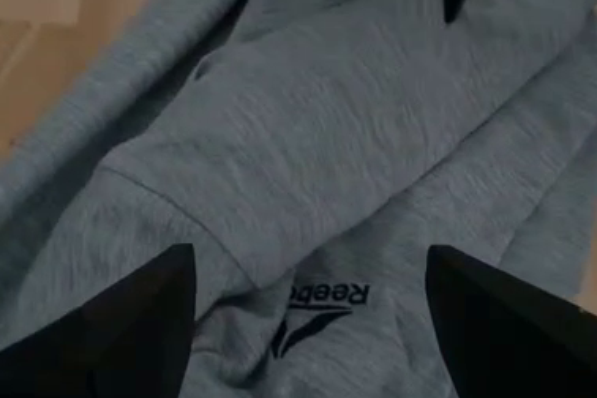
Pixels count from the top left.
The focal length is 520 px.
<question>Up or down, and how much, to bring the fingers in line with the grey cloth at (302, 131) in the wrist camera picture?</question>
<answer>up 0.9 cm</answer>
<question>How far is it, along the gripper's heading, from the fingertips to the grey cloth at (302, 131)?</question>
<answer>7.1 cm</answer>
